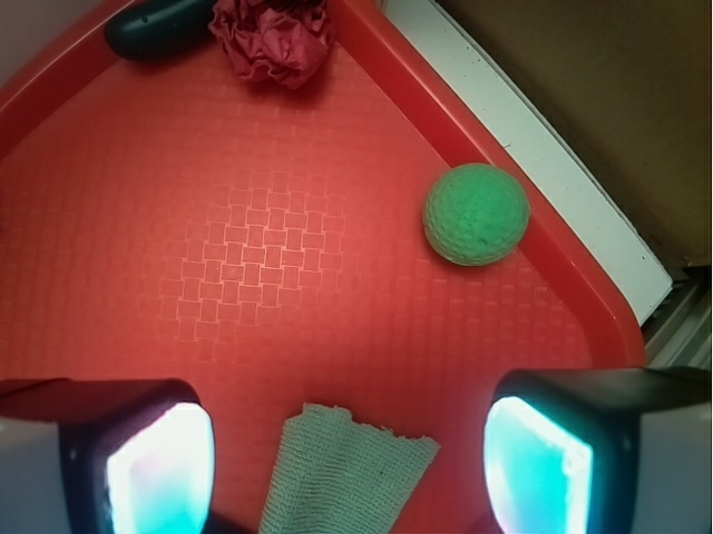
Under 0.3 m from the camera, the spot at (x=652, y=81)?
yep
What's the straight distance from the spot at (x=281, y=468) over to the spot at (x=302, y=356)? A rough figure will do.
0.05 m
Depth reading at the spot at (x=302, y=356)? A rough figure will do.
0.17 m
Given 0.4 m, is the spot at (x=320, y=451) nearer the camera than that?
yep
